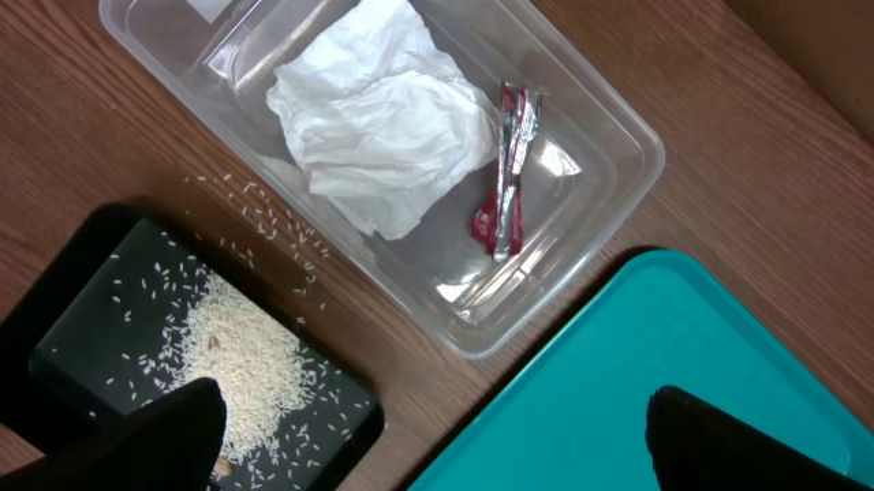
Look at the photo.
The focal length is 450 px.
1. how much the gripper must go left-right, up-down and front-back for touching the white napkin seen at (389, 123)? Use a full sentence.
My fingers reach the white napkin seen at (389, 123) once I move 0.037 metres left, 0.010 metres up and 0.264 metres forward.
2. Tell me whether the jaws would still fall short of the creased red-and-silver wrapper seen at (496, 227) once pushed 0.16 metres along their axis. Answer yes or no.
Yes
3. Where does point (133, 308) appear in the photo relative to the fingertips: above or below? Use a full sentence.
In the photo, point (133, 308) is above the fingertips.
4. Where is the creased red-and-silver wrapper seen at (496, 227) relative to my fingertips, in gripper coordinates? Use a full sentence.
The hand-frame displacement from the fingertips to the creased red-and-silver wrapper seen at (496, 227) is 0.042 metres right, 0.060 metres down and 0.235 metres forward.
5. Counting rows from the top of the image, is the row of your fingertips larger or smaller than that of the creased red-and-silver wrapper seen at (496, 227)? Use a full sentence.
The row number is larger for the fingertips.
